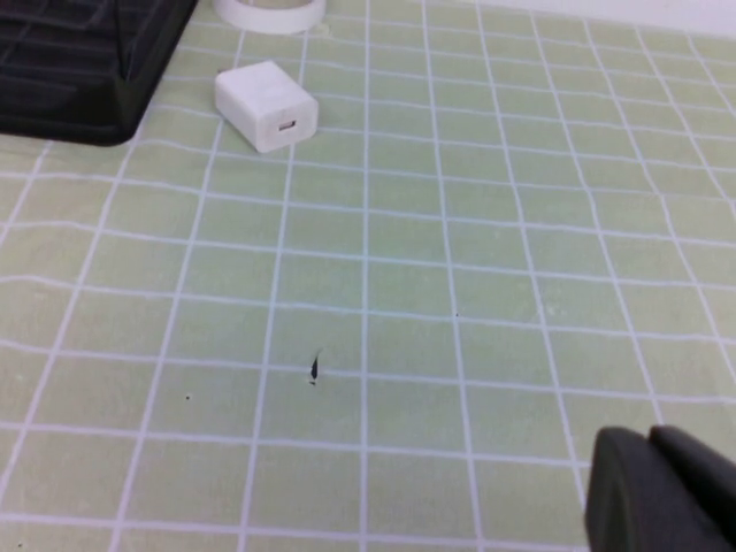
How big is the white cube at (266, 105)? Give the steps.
Physical size ~ 6.3 cm
Endpoints: (231, 70), (300, 139)
Size in the image = sqrt((300 - 231)**2 + (139 - 70)**2) = 98 px
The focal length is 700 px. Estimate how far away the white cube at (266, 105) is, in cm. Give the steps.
Distance from the camera = focal length * physical size / size in the image = 700 * 6.3 / 98 = 45.0 cm
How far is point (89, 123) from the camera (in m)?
0.43
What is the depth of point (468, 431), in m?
0.33
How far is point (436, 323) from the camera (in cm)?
37.2
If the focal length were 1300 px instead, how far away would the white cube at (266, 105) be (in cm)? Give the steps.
Distance from the camera = focal length * physical size / size in the image = 1300 * 6.3 / 98 = 83.6 cm
